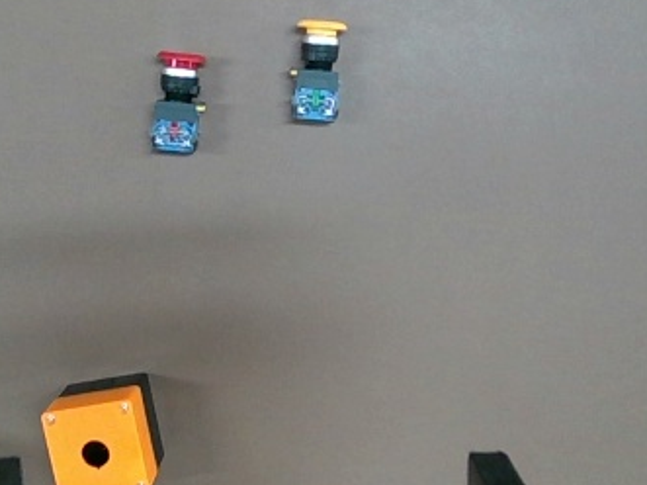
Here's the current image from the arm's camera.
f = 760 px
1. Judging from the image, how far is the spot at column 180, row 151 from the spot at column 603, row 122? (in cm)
approximately 34.0 cm
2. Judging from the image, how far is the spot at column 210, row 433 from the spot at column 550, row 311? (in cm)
approximately 30.4 cm
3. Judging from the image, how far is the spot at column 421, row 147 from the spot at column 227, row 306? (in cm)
approximately 20.6 cm
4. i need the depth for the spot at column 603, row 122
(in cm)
approximately 61.4 cm
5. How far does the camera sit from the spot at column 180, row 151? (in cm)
approximately 58.5 cm
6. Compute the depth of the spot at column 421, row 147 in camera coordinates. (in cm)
approximately 61.5 cm
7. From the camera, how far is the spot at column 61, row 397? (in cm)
approximately 62.1 cm
